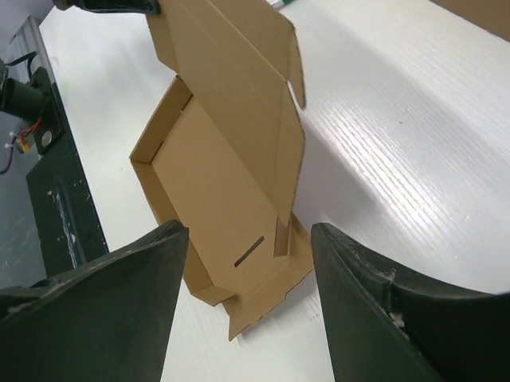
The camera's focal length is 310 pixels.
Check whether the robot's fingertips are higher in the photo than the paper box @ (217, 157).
no
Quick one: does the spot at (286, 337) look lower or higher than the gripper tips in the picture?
lower
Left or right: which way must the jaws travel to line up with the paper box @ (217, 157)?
left
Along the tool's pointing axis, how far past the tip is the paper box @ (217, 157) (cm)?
17.4
